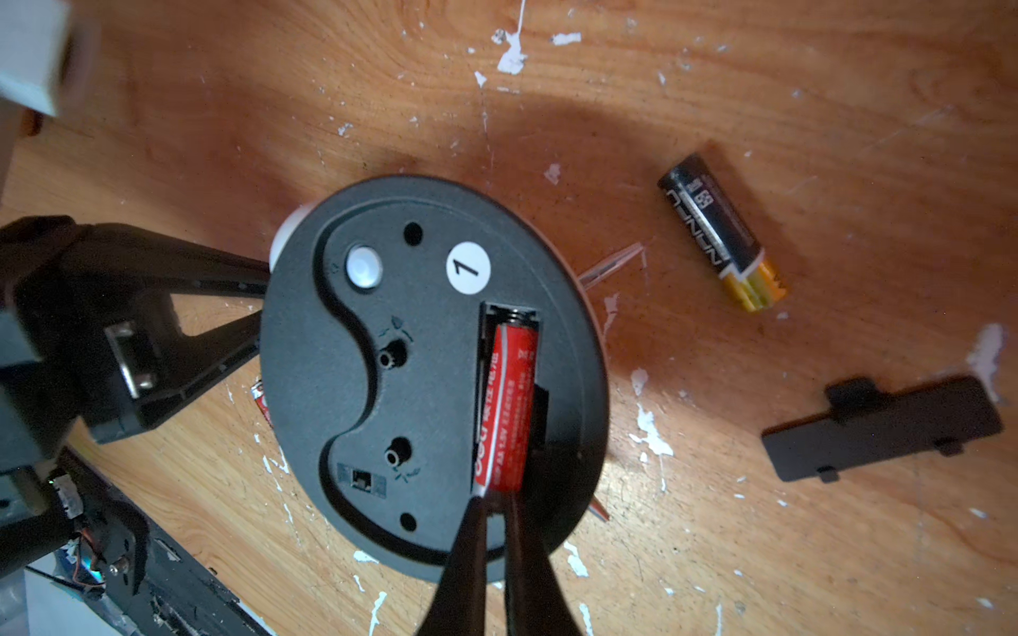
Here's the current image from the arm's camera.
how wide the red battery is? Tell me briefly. Approximately 1.3 cm.
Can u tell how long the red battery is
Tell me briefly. Probably 4.1 cm.
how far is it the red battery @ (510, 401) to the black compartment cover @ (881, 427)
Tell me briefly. Just about 11.6 cm.
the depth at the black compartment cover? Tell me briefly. Around 10.9 cm.
